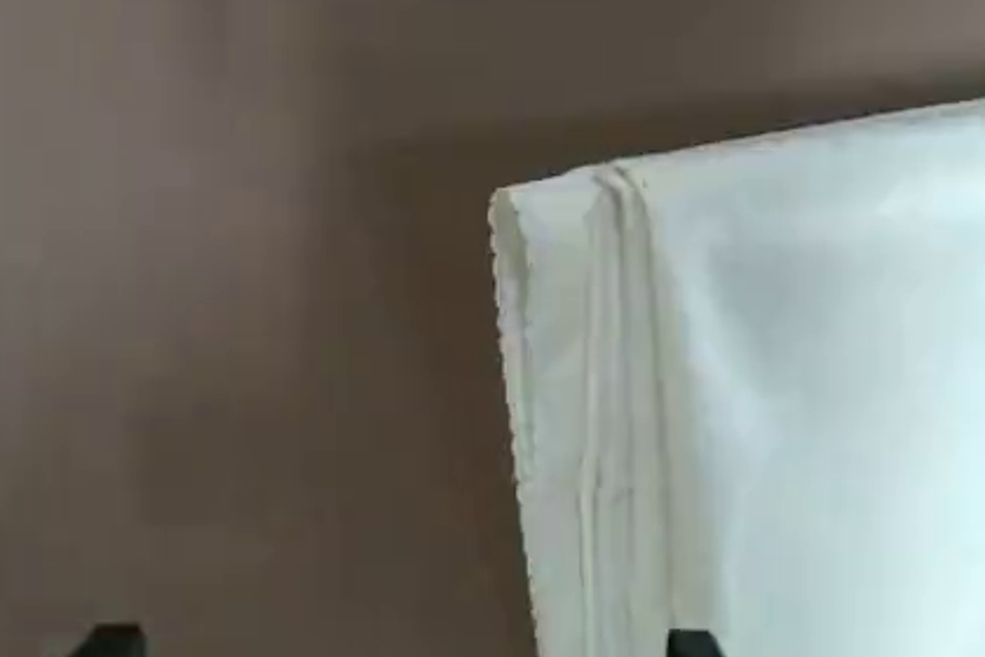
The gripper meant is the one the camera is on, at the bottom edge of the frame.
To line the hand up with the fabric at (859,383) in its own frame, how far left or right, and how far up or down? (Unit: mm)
122 to the right, then 28 up

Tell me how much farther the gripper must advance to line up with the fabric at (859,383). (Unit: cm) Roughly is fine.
11

